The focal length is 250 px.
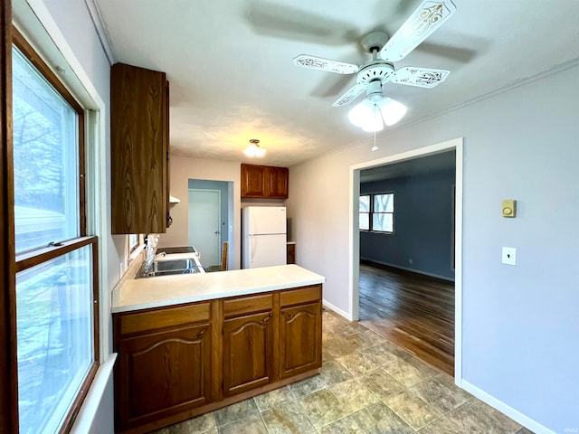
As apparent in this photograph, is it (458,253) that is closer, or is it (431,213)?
(458,253)

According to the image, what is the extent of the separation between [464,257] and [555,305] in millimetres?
579

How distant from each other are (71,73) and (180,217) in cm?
339

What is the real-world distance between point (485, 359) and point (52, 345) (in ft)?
8.65

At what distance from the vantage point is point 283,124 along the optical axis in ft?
8.32

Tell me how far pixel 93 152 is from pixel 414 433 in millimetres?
2500

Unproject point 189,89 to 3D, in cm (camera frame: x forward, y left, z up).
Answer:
(183, 73, 93)

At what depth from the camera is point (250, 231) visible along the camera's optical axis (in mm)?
4211

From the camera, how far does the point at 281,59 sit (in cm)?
147

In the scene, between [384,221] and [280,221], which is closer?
[280,221]

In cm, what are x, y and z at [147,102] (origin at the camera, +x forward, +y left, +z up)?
(158, 89, 72)

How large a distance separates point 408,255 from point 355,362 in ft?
15.2

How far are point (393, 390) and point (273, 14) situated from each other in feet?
8.65

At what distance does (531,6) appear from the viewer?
3.57 feet

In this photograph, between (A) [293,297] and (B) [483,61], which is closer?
(B) [483,61]

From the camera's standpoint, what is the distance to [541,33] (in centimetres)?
126

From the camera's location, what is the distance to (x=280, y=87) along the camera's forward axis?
1796 millimetres

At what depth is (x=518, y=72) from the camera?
160 centimetres

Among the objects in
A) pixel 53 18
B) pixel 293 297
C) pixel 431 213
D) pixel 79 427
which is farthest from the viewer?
pixel 431 213

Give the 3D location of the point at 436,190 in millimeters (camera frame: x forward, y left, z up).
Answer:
(5691, -3325, 604)

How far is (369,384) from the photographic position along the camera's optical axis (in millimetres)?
2086

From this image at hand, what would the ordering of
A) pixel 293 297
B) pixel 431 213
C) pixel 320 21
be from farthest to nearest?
1. pixel 431 213
2. pixel 293 297
3. pixel 320 21

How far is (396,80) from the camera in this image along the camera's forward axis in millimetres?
1354
